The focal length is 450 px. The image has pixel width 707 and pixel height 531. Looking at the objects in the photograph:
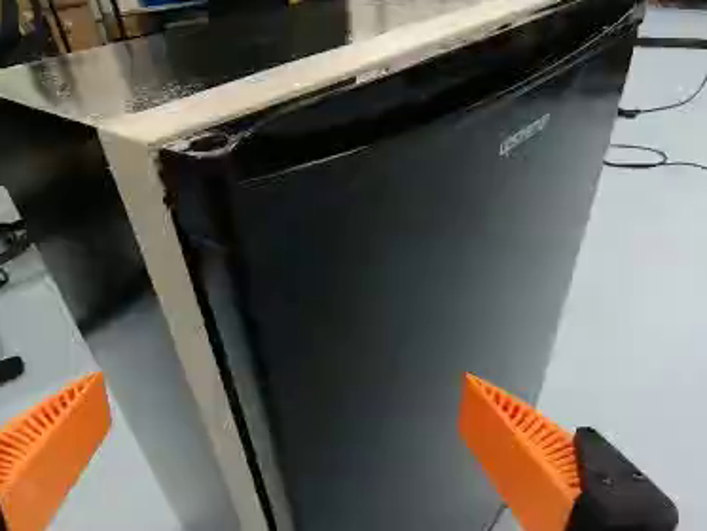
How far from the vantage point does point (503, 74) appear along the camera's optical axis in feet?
0.947

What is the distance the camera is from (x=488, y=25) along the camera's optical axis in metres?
0.293

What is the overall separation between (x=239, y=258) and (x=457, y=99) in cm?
15.8

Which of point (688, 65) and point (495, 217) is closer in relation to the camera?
point (495, 217)

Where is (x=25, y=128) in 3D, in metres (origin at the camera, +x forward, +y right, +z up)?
(0.256, -0.201, 0.085)

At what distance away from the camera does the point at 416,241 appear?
10.07 inches

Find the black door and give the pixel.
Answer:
(421, 255)

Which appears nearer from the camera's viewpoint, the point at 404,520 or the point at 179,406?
the point at 179,406

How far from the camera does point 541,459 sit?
13.7cm

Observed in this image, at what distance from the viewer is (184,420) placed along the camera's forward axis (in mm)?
331

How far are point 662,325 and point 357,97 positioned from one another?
1300mm

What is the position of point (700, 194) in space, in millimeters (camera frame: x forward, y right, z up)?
(1841, 1251, 255)

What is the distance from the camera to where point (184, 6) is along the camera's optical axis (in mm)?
4156

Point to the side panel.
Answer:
(82, 274)

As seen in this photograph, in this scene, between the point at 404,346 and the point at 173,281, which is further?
the point at 404,346

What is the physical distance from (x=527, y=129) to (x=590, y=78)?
0.104m

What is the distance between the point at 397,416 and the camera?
321 mm

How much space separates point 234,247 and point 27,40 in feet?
4.989

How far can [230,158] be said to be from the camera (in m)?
0.149

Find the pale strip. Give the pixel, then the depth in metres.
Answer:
[171, 287], 0.213 metres
